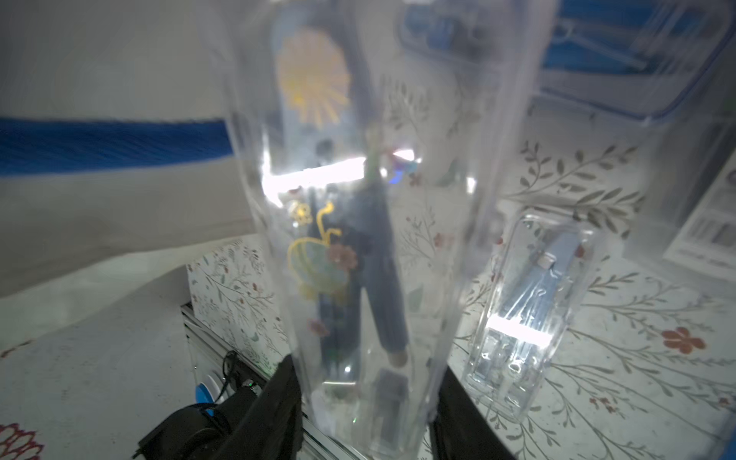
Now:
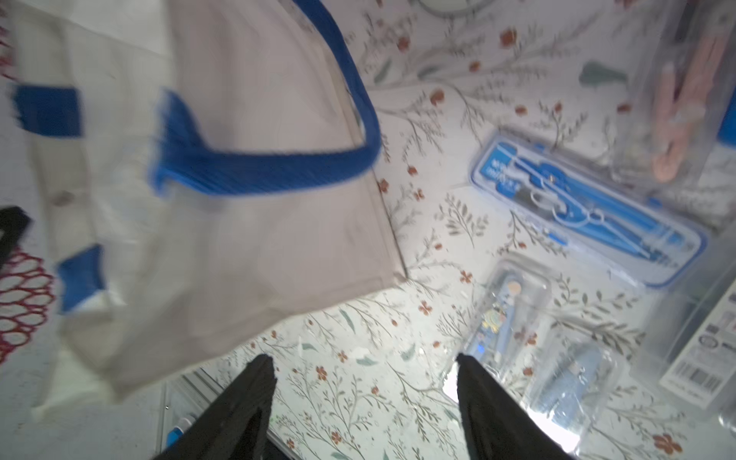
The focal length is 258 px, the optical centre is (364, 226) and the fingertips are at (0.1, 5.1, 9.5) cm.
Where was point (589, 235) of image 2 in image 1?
[557, 66]
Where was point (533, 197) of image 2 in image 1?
[472, 38]
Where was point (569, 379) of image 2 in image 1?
[537, 275]
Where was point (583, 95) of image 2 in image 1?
out of view
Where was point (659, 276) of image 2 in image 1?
[661, 97]
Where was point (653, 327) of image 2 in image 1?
[658, 182]
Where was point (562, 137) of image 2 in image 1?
out of view
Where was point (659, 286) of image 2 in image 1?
[662, 115]
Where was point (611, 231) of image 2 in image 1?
[584, 46]
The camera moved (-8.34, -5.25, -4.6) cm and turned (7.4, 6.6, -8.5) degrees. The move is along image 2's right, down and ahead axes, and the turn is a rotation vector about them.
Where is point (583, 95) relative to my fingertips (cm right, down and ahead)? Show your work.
Match in image 1: out of view, so can't triangulate
Estimated depth ≈ 21.4 cm
Right of the camera ≈ 18.3 cm
Down from the camera ≈ -10.2 cm
Offset = (right, down, depth) − fingertips = (18.3, -10.2, 21.4) − (0.1, 5.1, 9.5) = (18.2, -15.3, 11.9) cm
Between the fingers? no
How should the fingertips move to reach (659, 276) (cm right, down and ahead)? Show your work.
Match in image 1: (661, 97)
Lens distortion: small, but non-square pixels can throw off triangulation
Estimated depth ≈ 18.2 cm
Right of the camera ≈ 20.9 cm
Down from the camera ≈ 3.3 cm
Offset = (right, down, depth) − fingertips = (20.9, 3.3, 18.2) − (0.1, 5.1, 9.5) = (20.8, -1.8, 8.7) cm
Between the fingers? no
